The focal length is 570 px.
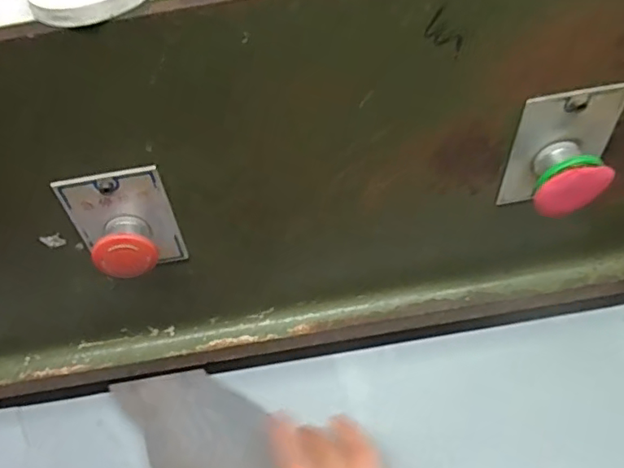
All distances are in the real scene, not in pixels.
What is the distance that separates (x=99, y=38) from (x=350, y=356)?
34.3 centimetres

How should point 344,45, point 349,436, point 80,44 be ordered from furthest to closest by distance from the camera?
point 349,436
point 344,45
point 80,44

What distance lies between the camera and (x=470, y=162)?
36.3cm

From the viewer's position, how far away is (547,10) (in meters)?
0.28

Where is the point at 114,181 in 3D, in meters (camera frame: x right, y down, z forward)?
(-0.113, -0.030, 0.317)

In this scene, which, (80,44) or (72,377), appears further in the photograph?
(72,377)

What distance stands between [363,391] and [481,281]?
131 millimetres

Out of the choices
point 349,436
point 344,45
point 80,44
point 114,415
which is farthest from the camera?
point 114,415

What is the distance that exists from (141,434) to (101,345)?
78 mm

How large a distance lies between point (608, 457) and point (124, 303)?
1.222 ft

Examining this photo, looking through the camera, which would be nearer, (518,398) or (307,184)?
(307,184)

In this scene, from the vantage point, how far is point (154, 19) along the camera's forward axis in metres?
0.24

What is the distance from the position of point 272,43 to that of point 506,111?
0.14 metres

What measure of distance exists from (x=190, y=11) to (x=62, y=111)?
0.09 metres

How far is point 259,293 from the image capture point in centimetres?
44.5

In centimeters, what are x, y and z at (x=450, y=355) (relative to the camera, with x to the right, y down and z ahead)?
(11.5, 10.1, 50.0)

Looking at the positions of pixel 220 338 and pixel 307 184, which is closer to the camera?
pixel 307 184

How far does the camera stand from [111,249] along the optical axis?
32.8 centimetres

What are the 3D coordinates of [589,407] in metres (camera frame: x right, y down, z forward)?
(0.209, 0.131, 0.465)

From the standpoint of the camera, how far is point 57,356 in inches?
17.63

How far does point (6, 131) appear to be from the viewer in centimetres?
28.1

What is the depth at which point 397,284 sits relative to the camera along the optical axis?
473 millimetres

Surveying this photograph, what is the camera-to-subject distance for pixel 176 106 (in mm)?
284
